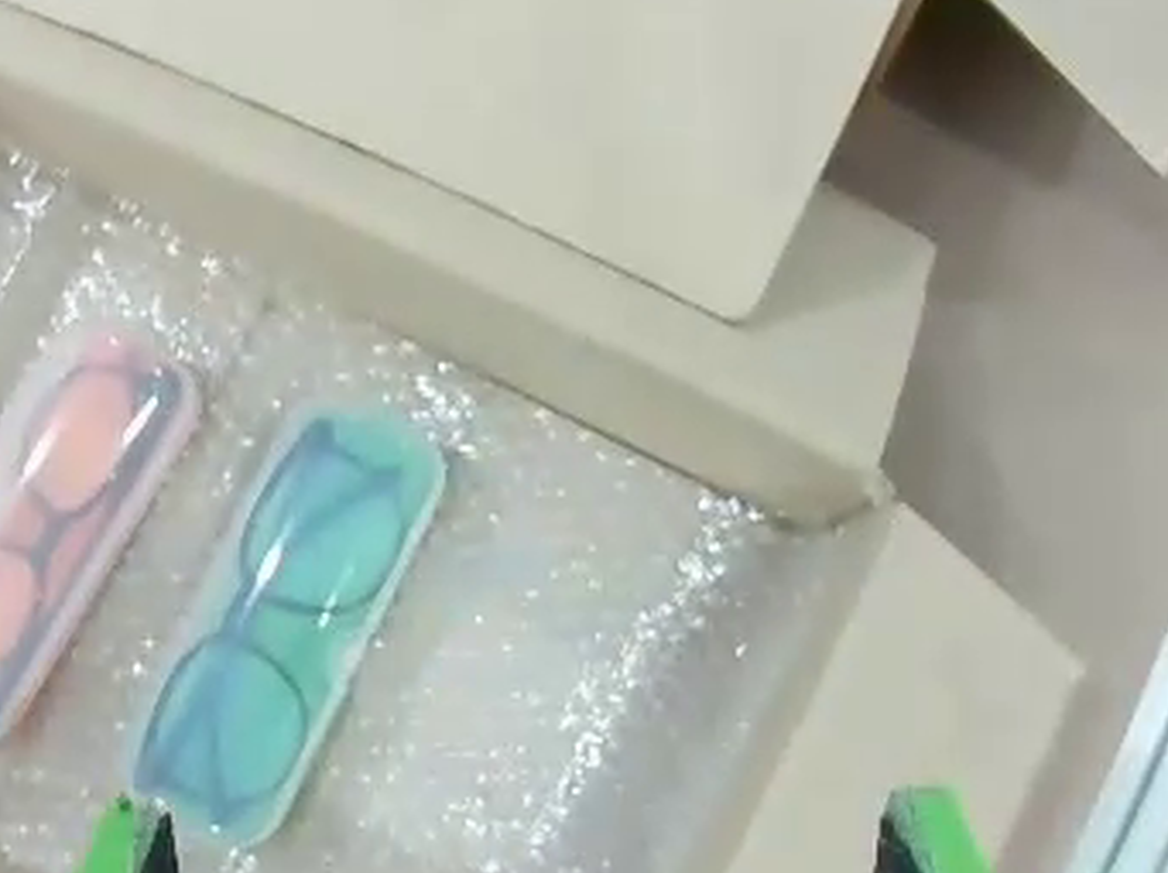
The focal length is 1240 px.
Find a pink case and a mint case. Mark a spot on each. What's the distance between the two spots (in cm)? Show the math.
Pink case: pixel (39, 525), depth: about 45.1 cm
Mint case: pixel (289, 617), depth: about 40.7 cm
Difference across the image: about 10.8 cm
Depth difference = 45.1 - 40.7 = 4.4 cm
Straight-line distance = sqrt(difference across the image^2 + depth difference^2) = sqrt(10.8^2 + 4.4^2) = 11.7 cm
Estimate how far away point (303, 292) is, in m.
0.459
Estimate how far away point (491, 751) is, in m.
0.423
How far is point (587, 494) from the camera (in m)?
0.441
